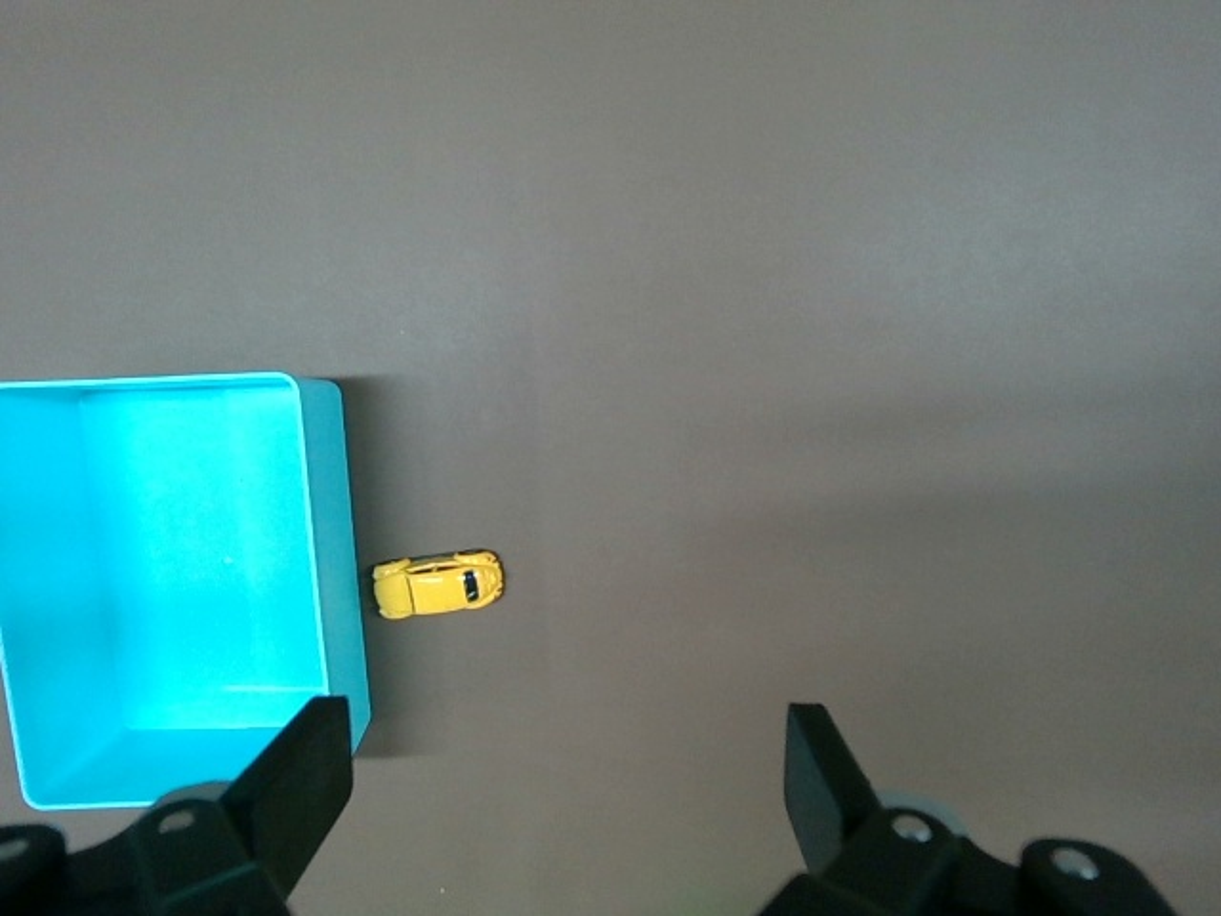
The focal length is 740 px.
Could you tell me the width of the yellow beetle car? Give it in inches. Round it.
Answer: Something like 2 inches.
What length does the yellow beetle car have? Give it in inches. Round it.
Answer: I'd put the yellow beetle car at 4 inches.
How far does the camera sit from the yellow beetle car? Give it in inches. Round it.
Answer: 24 inches from the camera.
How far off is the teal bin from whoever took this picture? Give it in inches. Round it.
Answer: I'd estimate 23 inches.
